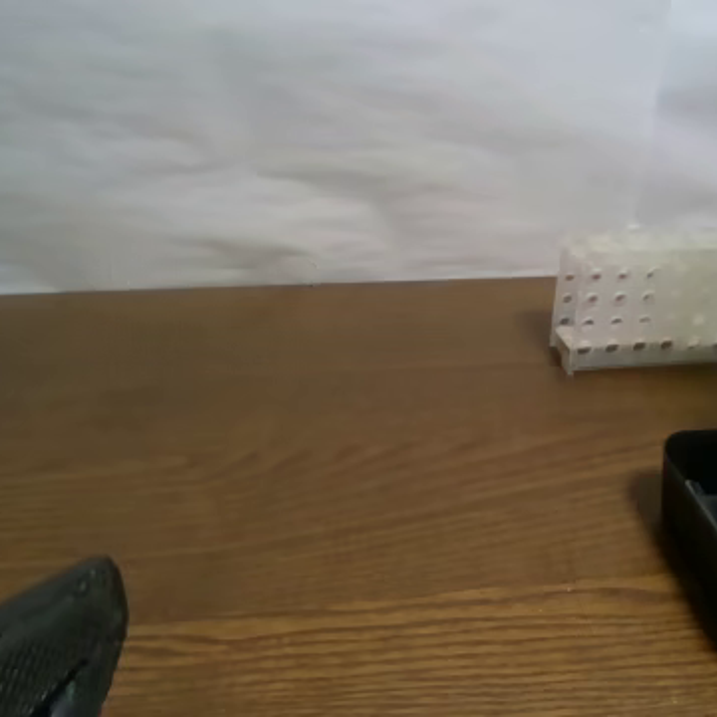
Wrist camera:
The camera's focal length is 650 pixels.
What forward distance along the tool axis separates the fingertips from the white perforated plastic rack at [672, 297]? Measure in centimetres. 38.0 centimetres
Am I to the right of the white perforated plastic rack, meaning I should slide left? nope
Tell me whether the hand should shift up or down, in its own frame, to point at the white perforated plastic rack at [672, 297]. down
